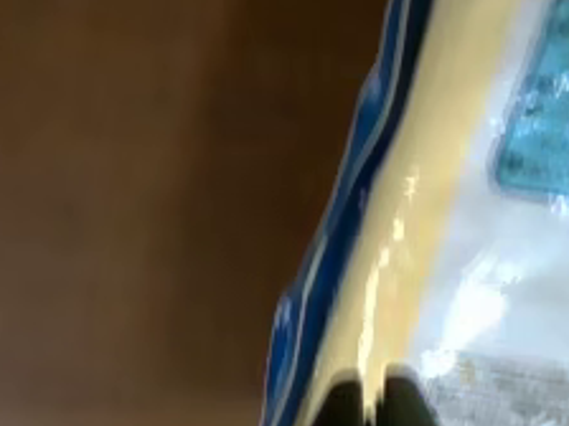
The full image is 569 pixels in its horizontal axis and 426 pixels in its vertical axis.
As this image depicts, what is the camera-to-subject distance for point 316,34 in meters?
0.155

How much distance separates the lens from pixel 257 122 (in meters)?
0.164

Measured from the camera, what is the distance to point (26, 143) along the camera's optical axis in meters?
0.168

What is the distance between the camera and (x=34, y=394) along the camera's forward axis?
194 mm

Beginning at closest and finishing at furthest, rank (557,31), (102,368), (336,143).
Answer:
(557,31)
(336,143)
(102,368)

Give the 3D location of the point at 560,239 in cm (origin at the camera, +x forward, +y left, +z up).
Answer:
(16.2, -5.5, -0.5)

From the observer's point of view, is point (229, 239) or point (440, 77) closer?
point (440, 77)

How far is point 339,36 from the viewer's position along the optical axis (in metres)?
0.155

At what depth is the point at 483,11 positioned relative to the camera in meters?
0.145

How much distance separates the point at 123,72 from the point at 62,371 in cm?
7.1

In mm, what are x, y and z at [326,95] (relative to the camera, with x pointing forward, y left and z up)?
(161, -8, 23)

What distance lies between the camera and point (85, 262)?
179 millimetres

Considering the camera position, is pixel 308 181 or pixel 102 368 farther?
pixel 102 368

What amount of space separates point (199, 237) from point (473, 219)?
57 mm

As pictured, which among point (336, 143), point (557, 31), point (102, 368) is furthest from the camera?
point (102, 368)

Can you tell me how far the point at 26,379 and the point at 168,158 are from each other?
62 millimetres

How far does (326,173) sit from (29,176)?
0.059m

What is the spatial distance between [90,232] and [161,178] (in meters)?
0.019

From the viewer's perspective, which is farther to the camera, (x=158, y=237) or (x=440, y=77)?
(x=158, y=237)

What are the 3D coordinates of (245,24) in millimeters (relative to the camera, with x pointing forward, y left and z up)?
(155, 7, 36)

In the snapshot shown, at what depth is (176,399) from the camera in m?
0.194

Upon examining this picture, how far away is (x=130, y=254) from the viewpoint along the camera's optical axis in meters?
0.178
